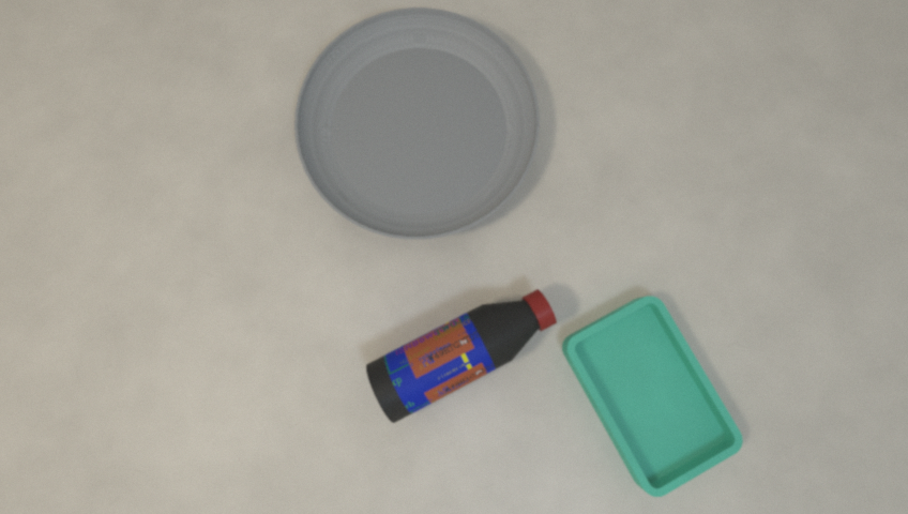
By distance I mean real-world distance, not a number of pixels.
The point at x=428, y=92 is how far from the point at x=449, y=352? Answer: Roughly 22.4 cm.
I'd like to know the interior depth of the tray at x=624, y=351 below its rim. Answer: Roughly 1.3 cm.
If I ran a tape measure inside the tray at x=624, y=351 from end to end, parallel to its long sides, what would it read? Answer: Roughly 12.0 cm.
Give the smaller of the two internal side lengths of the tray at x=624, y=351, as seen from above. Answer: Roughly 7.4 cm.
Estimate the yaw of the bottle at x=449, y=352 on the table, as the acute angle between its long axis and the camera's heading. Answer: Roughly 63 degrees.
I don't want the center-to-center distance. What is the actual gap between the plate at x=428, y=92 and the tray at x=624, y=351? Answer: Roughly 11.4 cm.
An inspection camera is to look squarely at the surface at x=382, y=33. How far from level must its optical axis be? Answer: Roughly 53 degrees.
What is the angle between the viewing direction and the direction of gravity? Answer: Roughly 9 degrees.
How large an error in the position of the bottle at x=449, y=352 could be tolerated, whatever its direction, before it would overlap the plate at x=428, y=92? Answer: Roughly 5.9 cm.
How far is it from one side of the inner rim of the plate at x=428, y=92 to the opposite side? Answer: Roughly 19.6 cm.
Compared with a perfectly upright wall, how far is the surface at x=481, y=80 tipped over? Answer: Roughly 89 degrees.
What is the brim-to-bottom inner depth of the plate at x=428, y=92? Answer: Roughly 1.9 cm.
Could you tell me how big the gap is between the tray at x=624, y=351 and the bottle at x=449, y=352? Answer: Roughly 1.7 cm.
